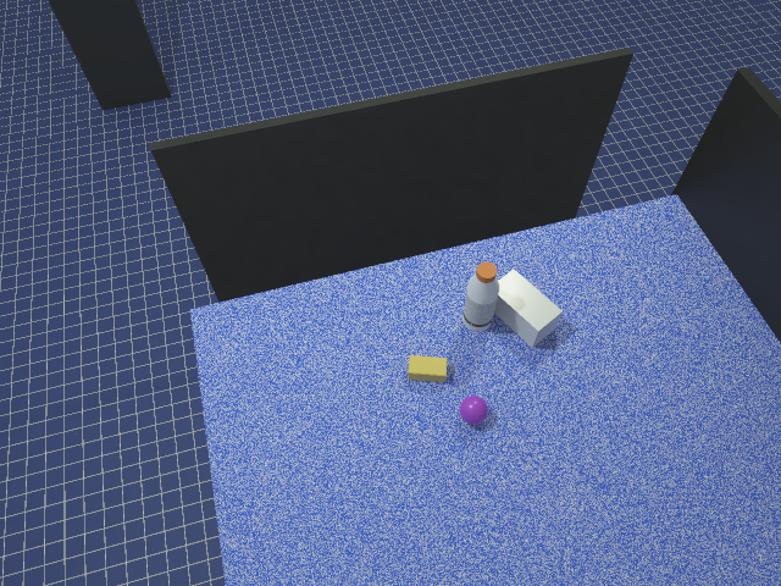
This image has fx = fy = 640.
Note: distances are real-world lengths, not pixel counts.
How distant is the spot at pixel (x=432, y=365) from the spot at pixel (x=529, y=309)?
0.18 m.

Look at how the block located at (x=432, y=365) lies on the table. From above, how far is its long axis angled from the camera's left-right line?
5°.

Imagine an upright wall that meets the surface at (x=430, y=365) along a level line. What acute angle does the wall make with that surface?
90°.

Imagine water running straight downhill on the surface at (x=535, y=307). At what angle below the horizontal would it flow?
0°.

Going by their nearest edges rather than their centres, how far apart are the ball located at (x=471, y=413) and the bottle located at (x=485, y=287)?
0.13 m.

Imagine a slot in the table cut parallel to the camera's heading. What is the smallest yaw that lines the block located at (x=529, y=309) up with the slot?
39°.

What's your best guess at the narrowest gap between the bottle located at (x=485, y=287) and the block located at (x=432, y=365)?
0.08 m.

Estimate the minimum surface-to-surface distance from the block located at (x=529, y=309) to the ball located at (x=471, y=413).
0.14 m.

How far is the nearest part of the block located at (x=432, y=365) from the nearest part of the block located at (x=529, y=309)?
0.13 m.

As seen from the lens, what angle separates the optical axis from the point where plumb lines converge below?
33°.

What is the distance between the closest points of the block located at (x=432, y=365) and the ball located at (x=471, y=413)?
0.05 m.

